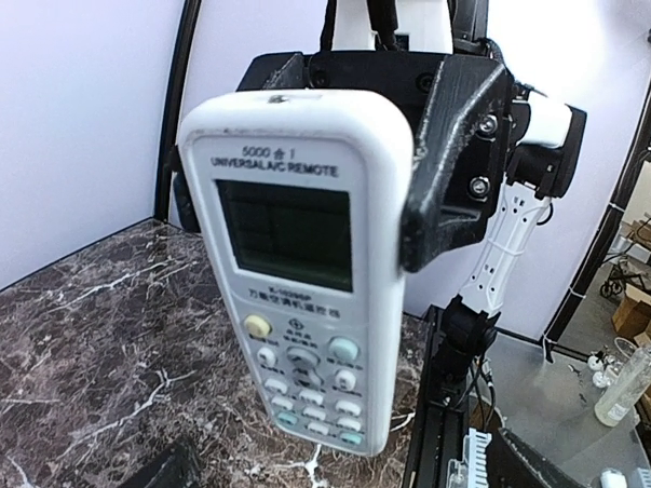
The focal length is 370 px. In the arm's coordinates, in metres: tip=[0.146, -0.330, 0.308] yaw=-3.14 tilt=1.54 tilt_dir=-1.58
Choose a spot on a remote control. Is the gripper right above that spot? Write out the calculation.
Remote control: pixel (297, 270)
Where the gripper would land: (345, 456)
Error right in the picture: about -0.023 m
Error up in the picture: about 0.012 m
Picture right, in the arm's axes = (cos(yaw), sin(yaw)) = (cos(-3.14), sin(-3.14)) = (-1.000, -0.002)
Picture up, in the arm's axes = (-sin(yaw), cos(yaw)) = (0.002, -1.000)
Move = error right * picture right + error up * picture up = -0.023 * (-1.000, -0.002) + 0.012 * (0.002, -1.000) = (0.023, -0.012) m
Goal = tip + move = (0.146, -0.330) + (0.023, -0.012) = (0.169, -0.342) m
Length of the move = sqrt(0.023^2 + (-0.012)^2) = 0.026 m
Lined up (within 0.02 m)? 0.026 >= 0.02, so no
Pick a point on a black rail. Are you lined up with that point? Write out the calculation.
Black rail: pixel (432, 432)
Where the gripper would land: (345, 456)
Error right in the picture: about 0.208 m
Error up in the picture: about 0.264 m
Picture right, in the arm's axes = (cos(yaw), sin(yaw)) = (cos(-3.14), sin(-3.14)) = (-1.000, -0.002)
Picture up, in the arm's axes = (-sin(yaw), cos(yaw)) = (0.002, -1.000)
Move = error right * picture right + error up * picture up = 0.208 * (-1.000, -0.002) + 0.264 * (0.002, -1.000) = (-0.207, -0.264) m
Goal = tip + move = (0.146, -0.330) + (-0.207, -0.264) = (-0.061, -0.594) m
Length of the move = sqrt((-0.207)^2 + (-0.264)^2) = 0.335 m
Lined up (within 0.02 m)? 0.335 >= 0.02, so no
